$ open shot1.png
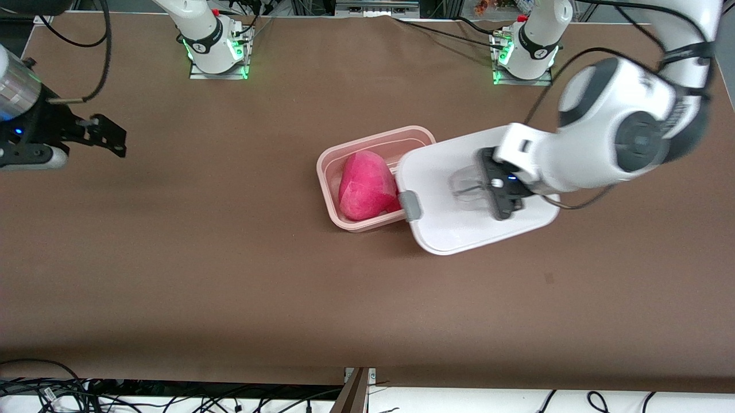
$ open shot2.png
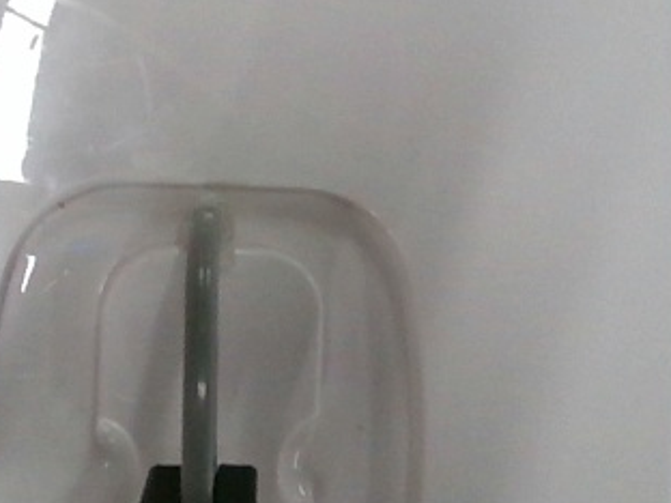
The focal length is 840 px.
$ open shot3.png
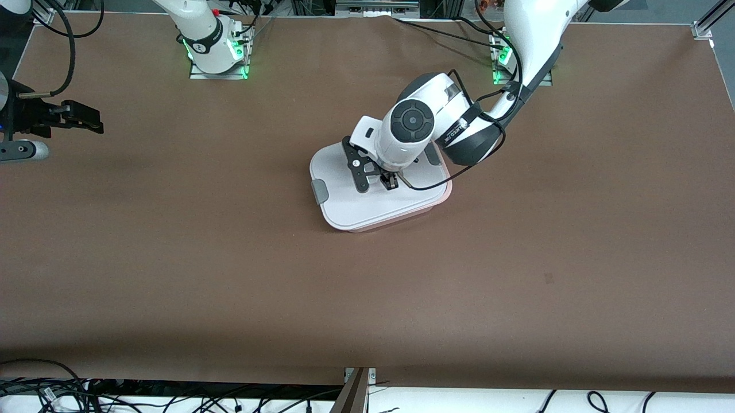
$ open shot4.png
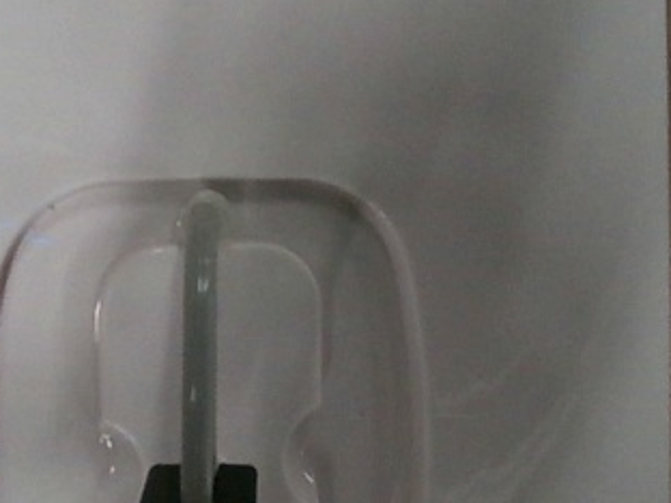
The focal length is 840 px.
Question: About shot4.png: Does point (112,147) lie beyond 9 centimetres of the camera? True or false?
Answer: True

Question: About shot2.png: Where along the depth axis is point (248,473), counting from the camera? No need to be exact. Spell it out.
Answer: Sixteen centimetres

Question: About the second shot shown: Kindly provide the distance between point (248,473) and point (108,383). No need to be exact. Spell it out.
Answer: Four centimetres

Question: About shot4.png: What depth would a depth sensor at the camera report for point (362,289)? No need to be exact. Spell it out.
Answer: Twenty centimetres

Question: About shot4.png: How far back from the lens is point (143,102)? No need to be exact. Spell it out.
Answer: Eighteen centimetres

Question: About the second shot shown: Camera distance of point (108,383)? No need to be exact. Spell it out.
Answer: Eighteen centimetres

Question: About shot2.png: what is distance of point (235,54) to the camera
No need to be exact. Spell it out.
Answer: Eighteen centimetres

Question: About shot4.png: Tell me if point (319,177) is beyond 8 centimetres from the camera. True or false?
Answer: True

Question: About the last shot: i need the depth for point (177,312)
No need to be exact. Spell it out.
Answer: Nineteen centimetres

